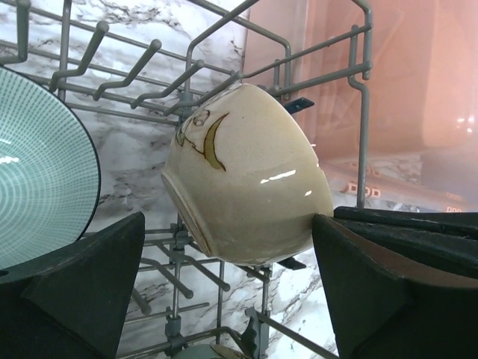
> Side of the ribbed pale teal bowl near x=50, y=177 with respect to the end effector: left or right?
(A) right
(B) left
(B) left
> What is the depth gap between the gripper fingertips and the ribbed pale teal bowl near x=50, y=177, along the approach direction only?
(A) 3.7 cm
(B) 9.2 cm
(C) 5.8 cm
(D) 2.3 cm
(A) 3.7 cm
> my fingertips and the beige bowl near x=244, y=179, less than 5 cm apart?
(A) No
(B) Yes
(B) Yes
